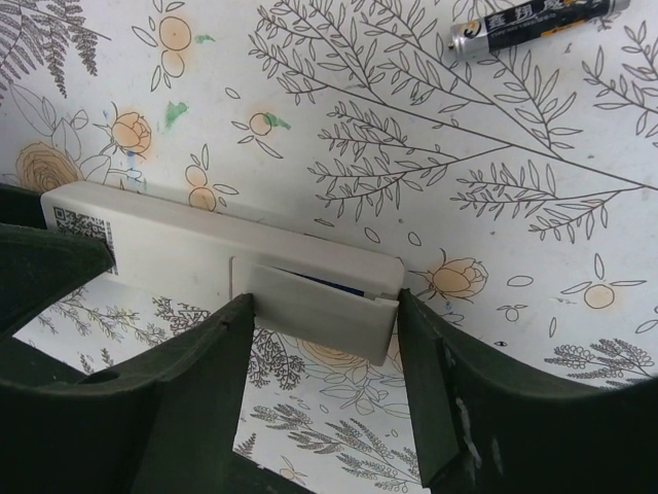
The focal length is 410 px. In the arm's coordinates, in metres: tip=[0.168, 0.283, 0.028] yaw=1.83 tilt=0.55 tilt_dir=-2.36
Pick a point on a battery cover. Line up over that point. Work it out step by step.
Battery cover: pixel (314, 298)
Spot straight below the gripper: (325, 303)
Gap right in the image: about -0.002 m
Gap up in the image: about 0.006 m
Image right, in the arm's axes = (cos(yaw), sin(yaw)) = (cos(1.83), sin(1.83)) = (-0.256, 0.967)
Image up, in the arm's axes = (-sin(yaw), cos(yaw)) = (-0.967, -0.256)
Move = gap right * image right + gap up * image up = -0.002 * (-0.256, 0.967) + 0.006 * (-0.967, -0.256) = (-0.005, -0.003) m
Goal = tip + move = (0.168, 0.283) + (-0.005, -0.003) = (0.163, 0.280) m
Distance to move = sqrt((-0.005)^2 + (-0.003)^2) = 0.006 m
Lined up before moving (within 0.02 m)? 0.006 < 0.02, so yes
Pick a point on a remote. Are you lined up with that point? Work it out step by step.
Remote: pixel (184, 242)
Spot straight below the gripper: (325, 303)
Gap right in the image: about -0.054 m
Gap up in the image: about 0.020 m
Image right, in the arm's axes = (cos(yaw), sin(yaw)) = (cos(1.83), sin(1.83)) = (-0.256, 0.967)
Image up, in the arm's axes = (-sin(yaw), cos(yaw)) = (-0.967, -0.256)
Move = gap right * image right + gap up * image up = -0.054 * (-0.256, 0.967) + 0.020 * (-0.967, -0.256) = (-0.006, -0.057) m
Goal = tip + move = (0.168, 0.283) + (-0.006, -0.057) = (0.162, 0.226) m
Distance to move = sqrt((-0.006)^2 + (-0.057)^2) = 0.057 m
Lined up (within 0.02 m)? 0.057 >= 0.02, so no
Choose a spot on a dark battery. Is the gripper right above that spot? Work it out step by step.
Dark battery: pixel (539, 22)
Spot straight below the gripper: (325, 303)
Gap right in the image: about 0.057 m
Gap up in the image: about 0.090 m
Image right, in the arm's axes = (cos(yaw), sin(yaw)) = (cos(1.83), sin(1.83)) = (-0.256, 0.967)
Image up, in the arm's axes = (-sin(yaw), cos(yaw)) = (-0.967, -0.256)
Move = gap right * image right + gap up * image up = 0.057 * (-0.256, 0.967) + 0.090 * (-0.967, -0.256) = (-0.102, 0.032) m
Goal = tip + move = (0.168, 0.283) + (-0.102, 0.032) = (0.066, 0.315) m
Distance to move = sqrt((-0.102)^2 + 0.032^2) = 0.107 m
Lined up (within 0.02 m)? 0.107 >= 0.02, so no
